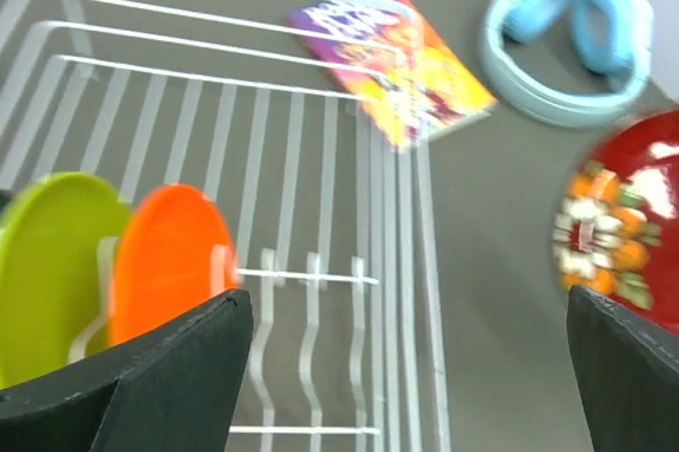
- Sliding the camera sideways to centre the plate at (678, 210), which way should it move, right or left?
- Right.
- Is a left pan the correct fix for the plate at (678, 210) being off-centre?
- No.
